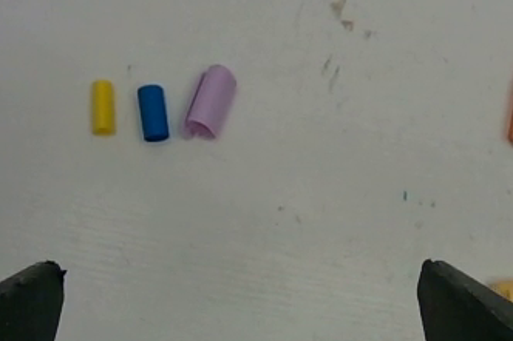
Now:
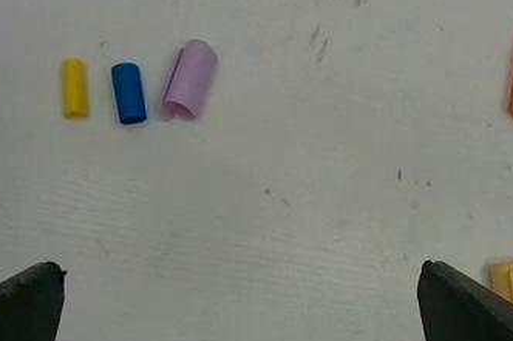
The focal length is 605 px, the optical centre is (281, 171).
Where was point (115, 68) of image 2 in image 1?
[141, 90]
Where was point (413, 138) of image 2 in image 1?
[418, 161]
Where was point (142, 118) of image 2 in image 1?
[165, 136]
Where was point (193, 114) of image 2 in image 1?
[213, 134]
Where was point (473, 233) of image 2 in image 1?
[475, 253]
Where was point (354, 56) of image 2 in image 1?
[364, 84]
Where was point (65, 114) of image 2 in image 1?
[94, 131]
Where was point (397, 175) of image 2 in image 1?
[403, 196]
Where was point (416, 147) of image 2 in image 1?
[421, 170]
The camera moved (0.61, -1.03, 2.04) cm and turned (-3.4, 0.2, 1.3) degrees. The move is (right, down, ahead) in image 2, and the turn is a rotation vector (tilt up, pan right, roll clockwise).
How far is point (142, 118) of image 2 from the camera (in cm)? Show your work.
Same point in image 1: (165, 136)
Lens distortion: small
Corrected for the turn = (165, 136) rotated by (3.4, -0.2, -1.3) degrees = (161, 102)
Shift in x = 161 − 142 = 19 px
Pixels from centre = 161 − 281 = -120 px
Depth = (focal length × move right − pixels from centre × move ahead) / shift = (605 × 0.61 − (-120) × 2.04) / 19 = (369.05 − (-244.8)) / 19 = 613.85 / 19 = 32.3 cm
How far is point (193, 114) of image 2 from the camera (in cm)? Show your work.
Same point in image 1: (213, 134)
Lens distortion: small
Corrected for the turn = (213, 134) rotated by (3.4, -0.2, -1.3) degrees = (209, 99)
Shift in x = 209 − 193 = 16 px
Pixels from centre = 209 − 281 = -72 px
Depth = (focal length × move right − pixels from centre × move ahead) / shift = (605 × 0.61 − (-72) × 2.04) / 16 = (369.05 − (-146.88)) / 16 = 515.93 / 16 = 32.2 cm
